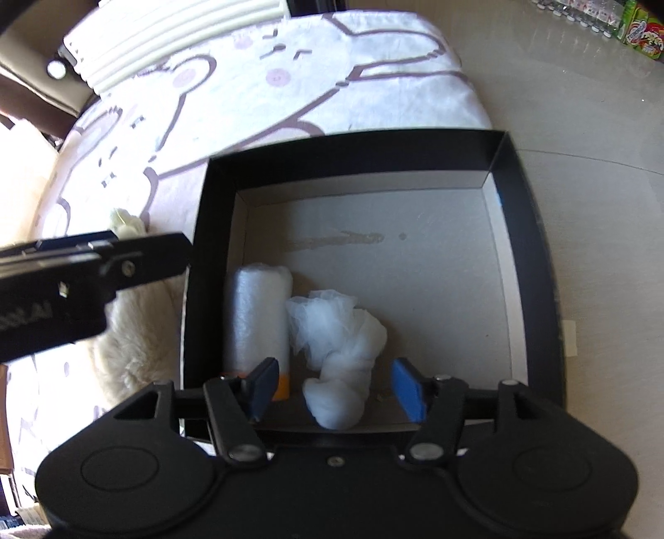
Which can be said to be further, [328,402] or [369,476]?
[328,402]

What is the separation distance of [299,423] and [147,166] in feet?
1.06

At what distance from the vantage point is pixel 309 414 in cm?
18.7

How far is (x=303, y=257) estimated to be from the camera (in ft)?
0.73

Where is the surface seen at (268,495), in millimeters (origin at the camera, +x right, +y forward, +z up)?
(-12, 45, -37)

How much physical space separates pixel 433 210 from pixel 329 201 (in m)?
0.08

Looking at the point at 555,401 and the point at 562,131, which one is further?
the point at 562,131

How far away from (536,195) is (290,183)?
0.39 m

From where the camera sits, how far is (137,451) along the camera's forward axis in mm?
48

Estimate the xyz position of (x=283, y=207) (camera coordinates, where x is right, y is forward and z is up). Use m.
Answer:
(-0.044, 0.237, 0.062)

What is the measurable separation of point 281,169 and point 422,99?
0.548ft

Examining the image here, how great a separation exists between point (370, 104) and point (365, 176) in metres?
0.11

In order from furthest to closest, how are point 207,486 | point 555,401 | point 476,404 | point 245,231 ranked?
point 245,231, point 555,401, point 476,404, point 207,486

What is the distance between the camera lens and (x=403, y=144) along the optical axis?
0.593ft

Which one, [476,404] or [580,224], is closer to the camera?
[476,404]

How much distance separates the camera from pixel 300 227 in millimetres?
230

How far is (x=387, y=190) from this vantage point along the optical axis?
0.23 m

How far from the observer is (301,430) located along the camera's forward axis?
0.548 feet

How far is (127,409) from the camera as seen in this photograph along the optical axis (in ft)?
0.21

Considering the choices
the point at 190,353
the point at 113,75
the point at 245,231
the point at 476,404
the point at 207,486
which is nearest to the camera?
the point at 207,486

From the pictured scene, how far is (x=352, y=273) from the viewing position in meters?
0.21

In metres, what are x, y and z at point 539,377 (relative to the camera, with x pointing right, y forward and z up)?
(0.113, 0.141, -0.051)

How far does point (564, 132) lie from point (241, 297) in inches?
24.52
